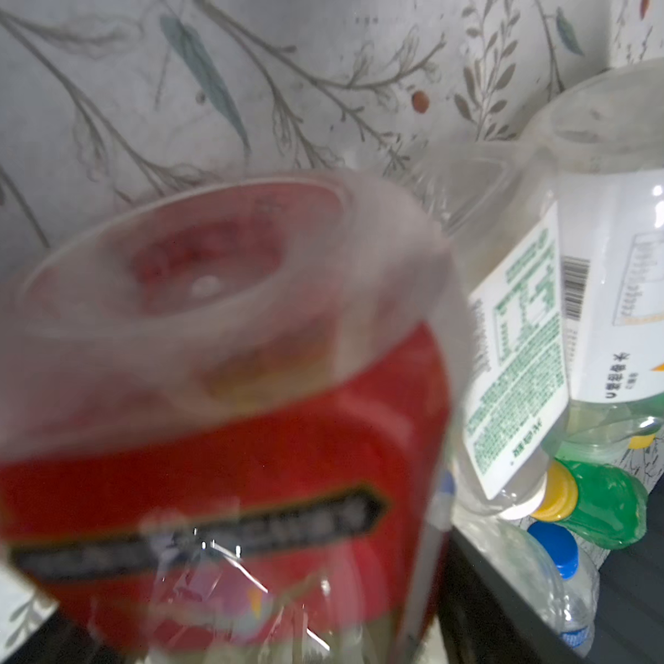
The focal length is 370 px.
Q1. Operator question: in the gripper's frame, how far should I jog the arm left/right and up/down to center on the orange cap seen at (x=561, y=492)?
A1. 0.134 m to the right / 0.059 m down.

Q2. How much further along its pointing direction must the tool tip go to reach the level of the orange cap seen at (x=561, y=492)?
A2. 0.067 m.

